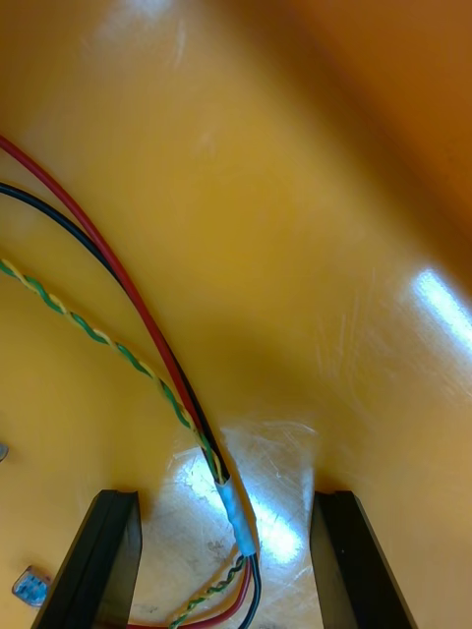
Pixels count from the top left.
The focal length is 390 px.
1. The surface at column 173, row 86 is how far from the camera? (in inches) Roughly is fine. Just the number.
3
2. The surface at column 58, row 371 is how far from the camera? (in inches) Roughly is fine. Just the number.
4
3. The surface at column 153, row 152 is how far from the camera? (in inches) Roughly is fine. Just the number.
3
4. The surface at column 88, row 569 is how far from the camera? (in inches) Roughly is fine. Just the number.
3
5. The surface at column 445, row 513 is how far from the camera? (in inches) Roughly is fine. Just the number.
4
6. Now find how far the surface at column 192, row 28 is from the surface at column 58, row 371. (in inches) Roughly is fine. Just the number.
3
